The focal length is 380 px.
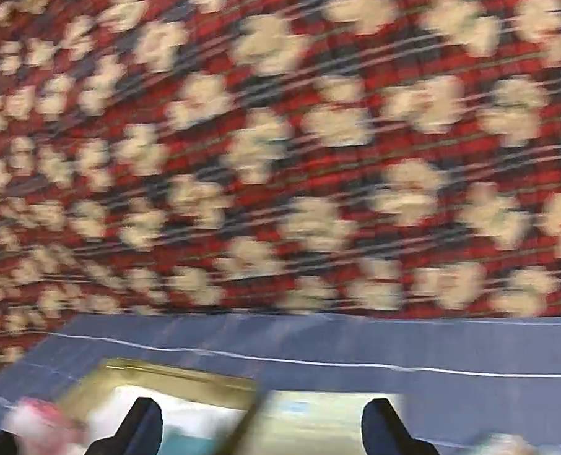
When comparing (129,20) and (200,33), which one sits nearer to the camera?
(200,33)

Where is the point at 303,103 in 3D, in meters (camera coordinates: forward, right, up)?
(0.379, 0.024, 0.129)

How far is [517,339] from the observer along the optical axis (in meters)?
0.34

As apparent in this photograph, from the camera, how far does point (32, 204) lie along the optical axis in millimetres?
570

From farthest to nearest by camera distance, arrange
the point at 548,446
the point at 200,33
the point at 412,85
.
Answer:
the point at 200,33, the point at 412,85, the point at 548,446

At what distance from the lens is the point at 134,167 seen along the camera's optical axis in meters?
0.47

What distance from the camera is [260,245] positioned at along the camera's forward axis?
0.46 m

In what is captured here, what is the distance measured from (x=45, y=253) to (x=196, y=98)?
0.49 m

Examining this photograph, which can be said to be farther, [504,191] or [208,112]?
[208,112]

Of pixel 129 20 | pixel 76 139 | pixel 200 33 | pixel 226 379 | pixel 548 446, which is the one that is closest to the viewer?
pixel 548 446

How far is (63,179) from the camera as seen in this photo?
0.53 m

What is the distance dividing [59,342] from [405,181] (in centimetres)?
58.4

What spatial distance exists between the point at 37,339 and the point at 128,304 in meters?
0.39

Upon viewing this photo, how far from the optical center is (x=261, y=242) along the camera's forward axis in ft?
1.49

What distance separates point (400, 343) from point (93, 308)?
56.6 centimetres

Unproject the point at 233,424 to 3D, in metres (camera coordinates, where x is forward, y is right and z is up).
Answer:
(0.240, -0.033, -0.137)

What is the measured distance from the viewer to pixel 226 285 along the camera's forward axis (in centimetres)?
49.8

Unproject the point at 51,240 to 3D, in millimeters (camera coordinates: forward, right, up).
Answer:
(594, -407, -6)

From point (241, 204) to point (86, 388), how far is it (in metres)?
0.27

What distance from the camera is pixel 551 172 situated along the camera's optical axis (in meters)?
0.33

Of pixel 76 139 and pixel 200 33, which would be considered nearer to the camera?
pixel 200 33

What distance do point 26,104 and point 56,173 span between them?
14.2 centimetres

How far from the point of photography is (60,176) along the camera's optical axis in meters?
0.52
